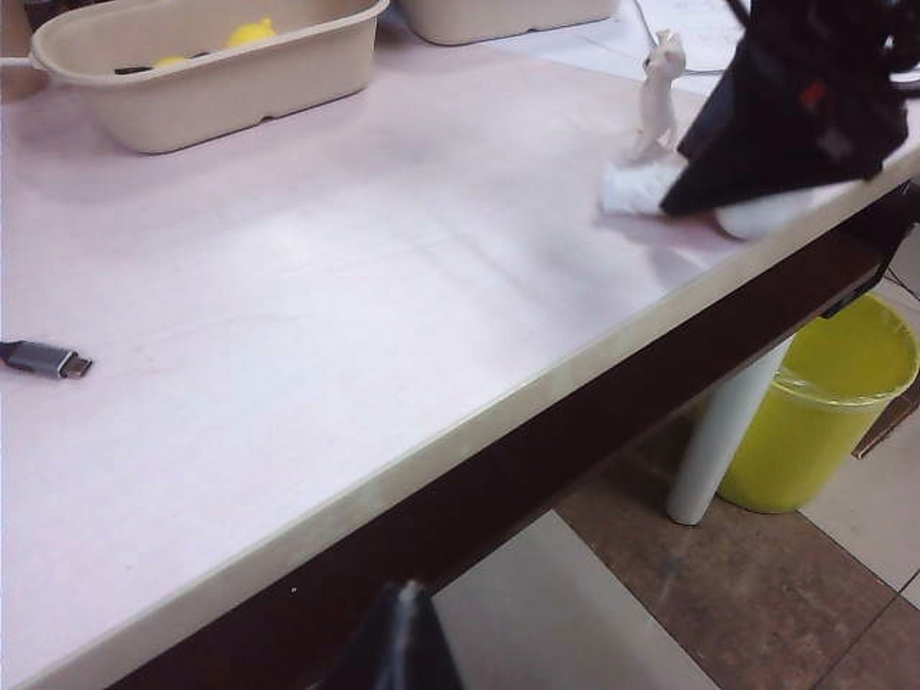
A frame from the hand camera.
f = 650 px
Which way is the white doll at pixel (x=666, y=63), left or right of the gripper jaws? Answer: Right
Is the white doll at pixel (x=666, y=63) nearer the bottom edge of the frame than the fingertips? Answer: No
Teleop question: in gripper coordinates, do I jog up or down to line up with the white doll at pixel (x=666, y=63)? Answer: Up
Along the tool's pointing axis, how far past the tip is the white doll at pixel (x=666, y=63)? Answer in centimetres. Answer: 27.1 cm
